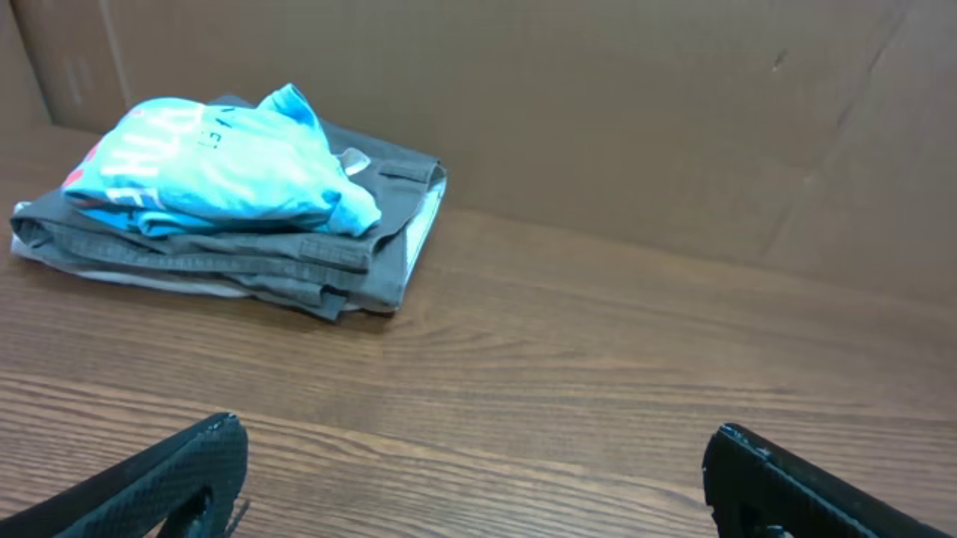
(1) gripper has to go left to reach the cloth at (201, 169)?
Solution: Yep.
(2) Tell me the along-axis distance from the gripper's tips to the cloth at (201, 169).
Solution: 25.6 cm.
